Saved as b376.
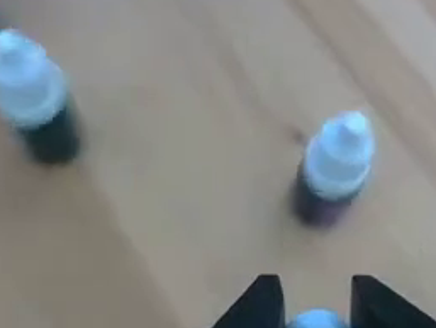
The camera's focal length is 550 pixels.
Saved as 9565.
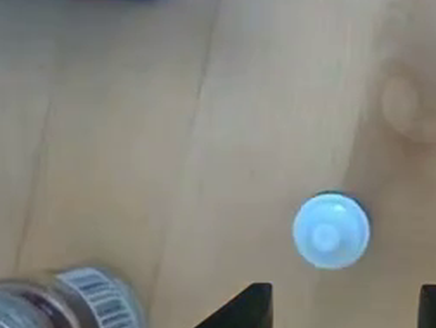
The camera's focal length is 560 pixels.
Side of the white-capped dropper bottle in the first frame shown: right.
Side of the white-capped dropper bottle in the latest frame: right.
